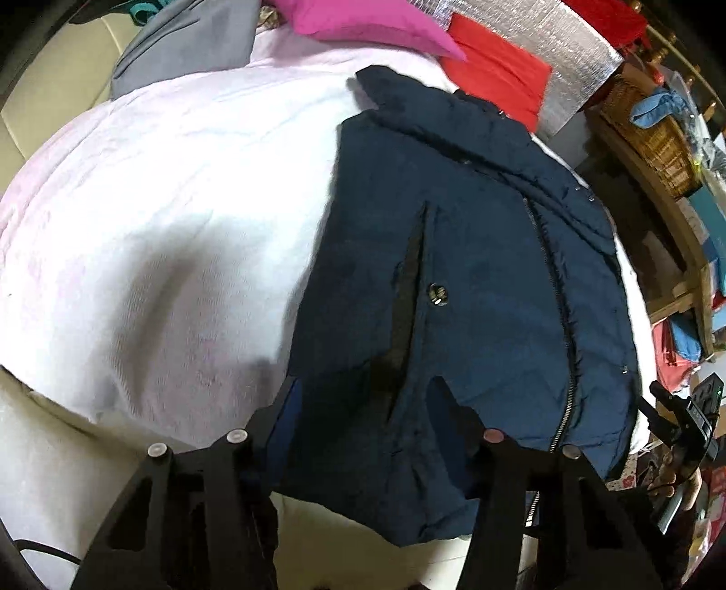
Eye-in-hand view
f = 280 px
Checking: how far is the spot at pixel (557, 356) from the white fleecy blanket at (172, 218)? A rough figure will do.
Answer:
Straight line: 32 centimeters.
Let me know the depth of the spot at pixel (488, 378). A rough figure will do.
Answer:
Depth: 16 centimeters.
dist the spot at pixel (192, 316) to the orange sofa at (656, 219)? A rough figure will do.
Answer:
This photo doesn't show any orange sofa.
